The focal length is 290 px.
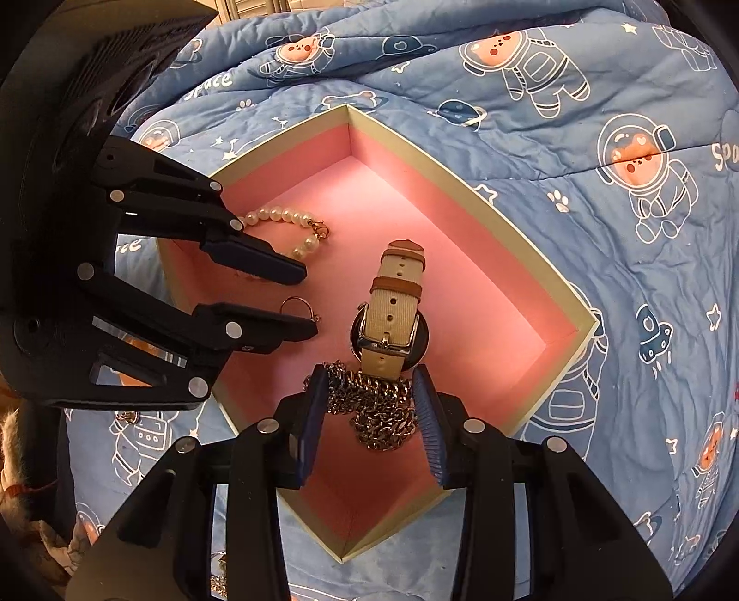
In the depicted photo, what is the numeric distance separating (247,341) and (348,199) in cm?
12.3

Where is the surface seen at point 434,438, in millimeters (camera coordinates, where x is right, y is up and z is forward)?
(20, -43, 78)

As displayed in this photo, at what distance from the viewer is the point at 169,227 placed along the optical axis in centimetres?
10.3

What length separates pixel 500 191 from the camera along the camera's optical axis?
18.4 cm

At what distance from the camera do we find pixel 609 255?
0.532ft

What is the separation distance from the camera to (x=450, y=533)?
4.24 inches

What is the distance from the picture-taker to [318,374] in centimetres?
11.2

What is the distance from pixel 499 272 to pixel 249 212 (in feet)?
0.554

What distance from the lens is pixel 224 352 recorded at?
0.094m

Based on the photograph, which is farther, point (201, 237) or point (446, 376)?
point (446, 376)

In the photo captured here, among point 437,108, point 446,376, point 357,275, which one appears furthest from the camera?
point 437,108

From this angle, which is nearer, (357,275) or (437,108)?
(357,275)

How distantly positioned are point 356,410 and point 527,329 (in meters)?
0.107

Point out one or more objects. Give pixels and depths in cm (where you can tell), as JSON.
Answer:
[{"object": "watch", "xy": [389, 320], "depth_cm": 9.8}, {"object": "silver chain", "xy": [379, 406]}]

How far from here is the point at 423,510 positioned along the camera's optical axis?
7.7 centimetres

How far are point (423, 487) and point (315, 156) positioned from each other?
0.686 feet

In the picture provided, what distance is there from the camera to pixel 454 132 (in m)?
0.210

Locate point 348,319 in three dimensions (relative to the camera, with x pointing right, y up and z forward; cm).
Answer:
(-1.1, -1.2, 15.6)
